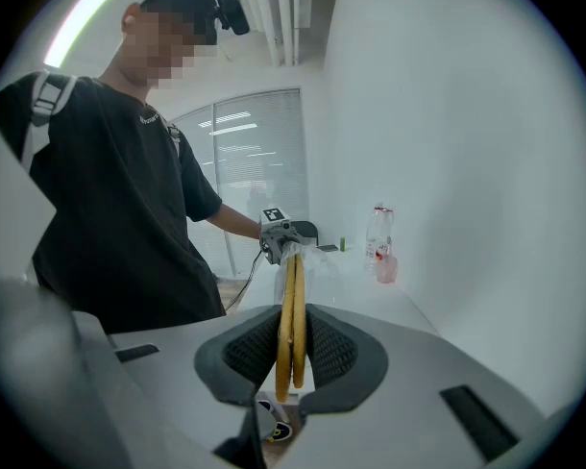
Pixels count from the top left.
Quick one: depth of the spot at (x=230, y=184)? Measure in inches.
Seen from the camera, the spot at (x=230, y=184) lies at a depth of 62.8 inches.
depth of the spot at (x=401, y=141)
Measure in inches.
The estimated depth of the spot at (x=401, y=141) from the camera is 14.7 inches.
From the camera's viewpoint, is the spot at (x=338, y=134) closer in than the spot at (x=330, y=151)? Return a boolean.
True
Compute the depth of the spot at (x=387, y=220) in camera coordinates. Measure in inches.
The picture puts the spot at (x=387, y=220) at a depth of 20.3 inches.
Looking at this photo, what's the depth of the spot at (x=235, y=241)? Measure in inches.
Measured from the camera, the spot at (x=235, y=241) is 68.2 inches away.
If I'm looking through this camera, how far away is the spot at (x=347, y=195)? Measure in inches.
The spot at (x=347, y=195) lies at roughly 38.1 inches from the camera.
